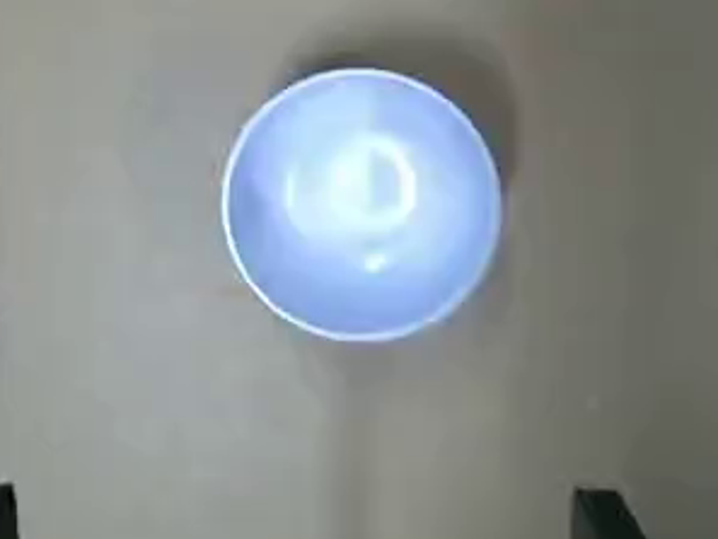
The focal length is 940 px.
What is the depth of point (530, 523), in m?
0.55
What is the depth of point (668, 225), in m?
0.51
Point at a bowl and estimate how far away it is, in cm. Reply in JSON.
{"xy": [361, 201], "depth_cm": 51.0}
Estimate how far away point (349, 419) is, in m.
0.54
